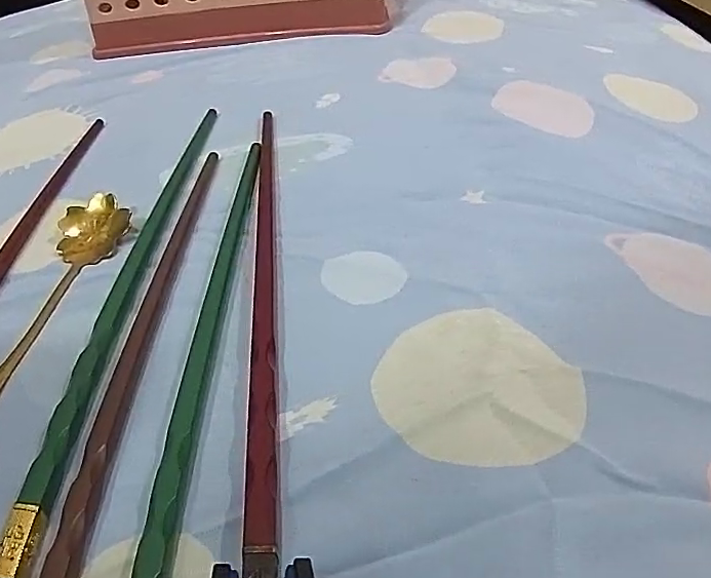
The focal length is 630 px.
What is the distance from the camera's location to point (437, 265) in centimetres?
19.4

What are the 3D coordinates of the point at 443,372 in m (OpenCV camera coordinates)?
(0.023, 0.021, 0.161)

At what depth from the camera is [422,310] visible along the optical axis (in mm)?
179

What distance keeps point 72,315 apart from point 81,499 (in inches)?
2.76

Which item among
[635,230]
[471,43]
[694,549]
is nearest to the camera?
[694,549]

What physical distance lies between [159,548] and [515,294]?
12.1 cm

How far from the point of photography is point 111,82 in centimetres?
32.8

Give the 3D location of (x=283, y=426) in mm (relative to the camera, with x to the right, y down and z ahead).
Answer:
(-17, 33, 149)

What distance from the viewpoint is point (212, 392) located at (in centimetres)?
15.7

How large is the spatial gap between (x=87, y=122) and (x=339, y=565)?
0.835 ft

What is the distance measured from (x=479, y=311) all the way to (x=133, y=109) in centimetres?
20.7

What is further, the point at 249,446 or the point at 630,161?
the point at 630,161

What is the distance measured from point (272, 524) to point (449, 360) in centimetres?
6.4

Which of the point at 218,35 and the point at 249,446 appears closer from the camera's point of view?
the point at 249,446

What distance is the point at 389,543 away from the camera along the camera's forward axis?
0.12 m

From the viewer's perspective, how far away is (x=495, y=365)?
162 mm

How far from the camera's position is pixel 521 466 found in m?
0.14

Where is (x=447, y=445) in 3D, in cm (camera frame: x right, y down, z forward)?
(2.2, 3.5, 14.4)

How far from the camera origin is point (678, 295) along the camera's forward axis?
187 mm

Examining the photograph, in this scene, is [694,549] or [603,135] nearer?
[694,549]

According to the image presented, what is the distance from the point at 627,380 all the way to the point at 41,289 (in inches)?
7.14

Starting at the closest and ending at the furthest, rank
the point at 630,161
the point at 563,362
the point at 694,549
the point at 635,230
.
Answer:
the point at 694,549, the point at 563,362, the point at 635,230, the point at 630,161

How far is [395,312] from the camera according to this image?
178mm
